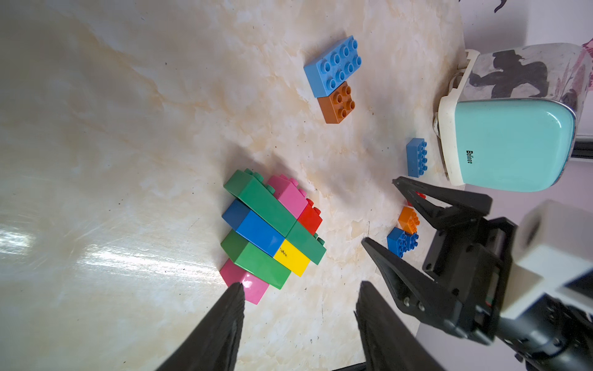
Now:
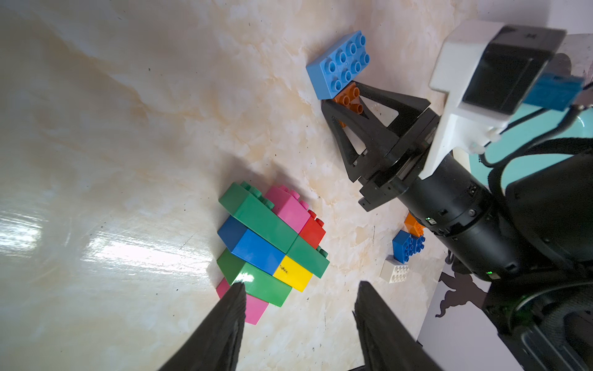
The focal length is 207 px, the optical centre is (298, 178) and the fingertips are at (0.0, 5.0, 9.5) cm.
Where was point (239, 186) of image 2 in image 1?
[243, 172]
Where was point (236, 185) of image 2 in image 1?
[240, 172]
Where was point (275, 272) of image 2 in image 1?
[275, 254]
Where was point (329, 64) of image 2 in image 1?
[325, 64]
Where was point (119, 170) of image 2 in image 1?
[137, 152]
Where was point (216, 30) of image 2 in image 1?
[224, 32]
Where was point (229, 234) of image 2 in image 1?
[233, 215]
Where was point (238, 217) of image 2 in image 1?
[242, 198]
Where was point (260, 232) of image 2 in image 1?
[262, 214]
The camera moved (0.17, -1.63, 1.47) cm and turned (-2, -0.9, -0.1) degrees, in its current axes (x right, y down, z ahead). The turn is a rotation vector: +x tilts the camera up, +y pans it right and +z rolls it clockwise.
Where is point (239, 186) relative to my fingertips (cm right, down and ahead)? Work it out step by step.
In image 1: (243, 172)
Lens distortion: small
Corrected for the turn = (243, 172) rotated by (2, 0.9, 0.1) degrees = (246, 165)
Parallax in y = 165 - 186 = -21 px
Pixels from centre = 165 - 178 = -13 px
Depth = (focal length · move down - pixels from centre · move ahead) / parallax = (207 · (-1.63) - (-13) · 1.47) / (-21) = (-337.41 - (-19.11)) / (-21) = -318.3 / (-21) = 15.2 cm
Right of the camera = (x - centre x) · depth / focal length = (239 - 298) · 15.2 / 207 = -4.3 cm
Down from the camera = (y - centre y) · depth / focal length = (186 - 178) · 15.2 / 207 = 0.6 cm
Offset = (right, down, depth) - fingertips = (-4.3, 0.6, 15.2) - (0.0, 5.0, 9.5) = (-4.3, -4.4, 5.7) cm
Between the fingers? no
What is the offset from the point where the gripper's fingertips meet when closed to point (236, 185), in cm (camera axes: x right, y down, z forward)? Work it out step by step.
In image 1: (240, 172)
Lens distortion: small
Corrected for the turn = (240, 172) rotated by (2, 0.9, 0.1) degrees = (243, 165)
Parallax in y = 165 - 185 = -20 px
Pixels from centre = 165 - 178 = -13 px
Depth = (focal length · move down - pixels from centre · move ahead) / parallax = (207 · (-1.63) - (-13) · 1.47) / (-20) = (-337.41 - (-19.11)) / (-20) = -318.3 / (-20) = 15.9 cm
Right of the camera = (x - centre x) · depth / focal length = (236 - 298) · 15.9 / 207 = -4.8 cm
Down from the camera = (y - centre y) · depth / focal length = (185 - 178) · 15.9 / 207 = 0.5 cm
Offset = (right, down, depth) - fingertips = (-4.8, 0.5, 15.9) - (0.0, 5.0, 9.5) = (-4.8, -4.5, 6.4) cm
Between the fingers? no
